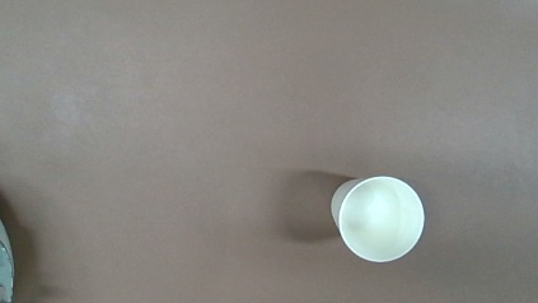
For a two-finger grasp, how wide is the cup near [379, 215]? (in cm) Roughly is fine. Digits only.
8
